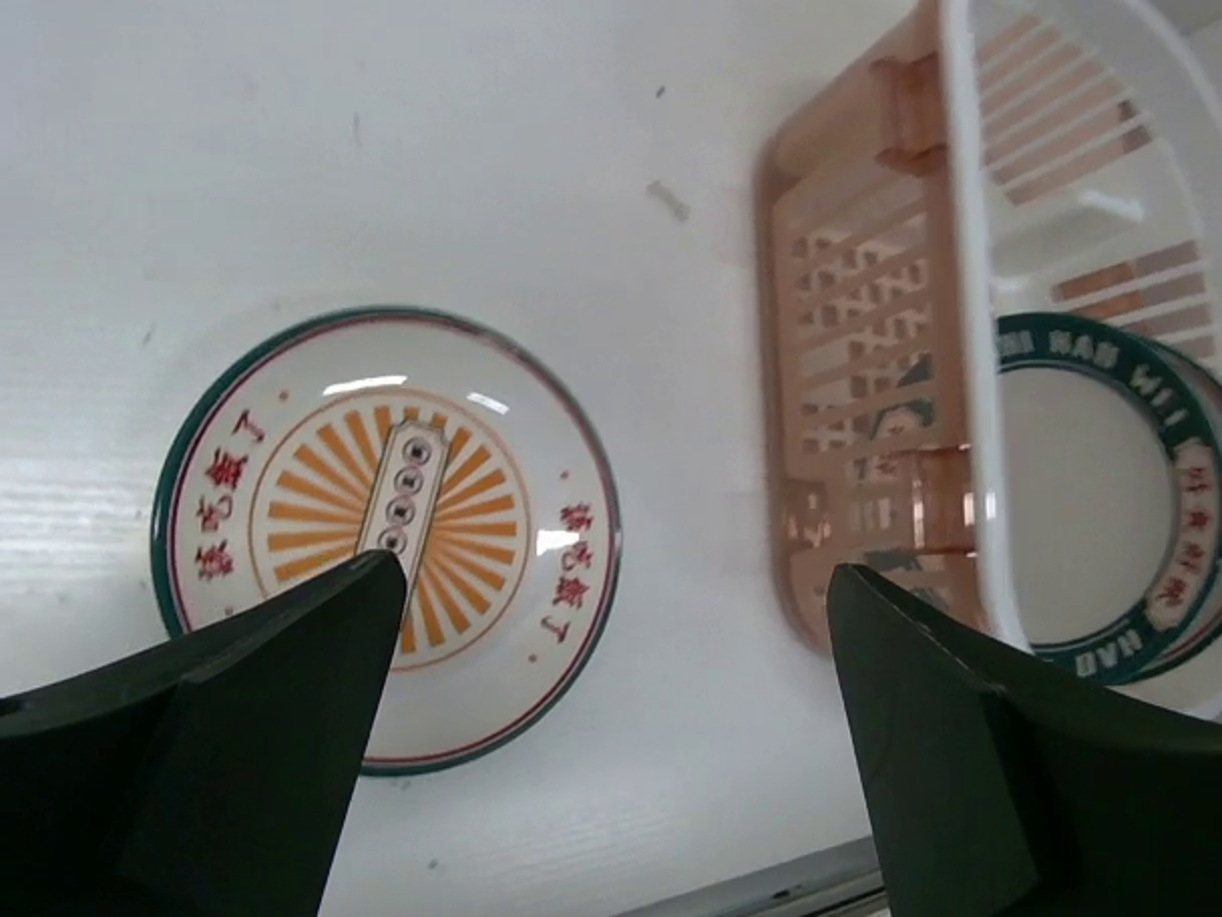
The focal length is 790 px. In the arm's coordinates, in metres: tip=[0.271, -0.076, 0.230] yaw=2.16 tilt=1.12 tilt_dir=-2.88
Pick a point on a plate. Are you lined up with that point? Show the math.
Plate: pixel (404, 431)
Spot straight below the gripper: (338, 581)
Offset right in the picture ≈ 0.024 m
Offset up in the picture ≈ 0.067 m
Picture right, in the arm's axes = (cos(yaw), sin(yaw)) = (cos(2.16), sin(2.16)) = (-0.556, 0.831)
Picture up, in the arm's axes = (-sin(yaw), cos(yaw)) = (-0.831, -0.556)
Move = offset right × picture right + offset up × picture up = 0.024 × (-0.556, 0.831) + 0.067 × (-0.831, -0.556) = (-0.069, -0.017) m
New position = tip + move = (0.271, -0.076) + (-0.069, -0.017) = (0.202, -0.093) m
Distance to move = √((-0.069)² + (-0.017)²) = 0.071 m
Lined up (within 0.02 m)? 0.071 ≥ 0.02, so no
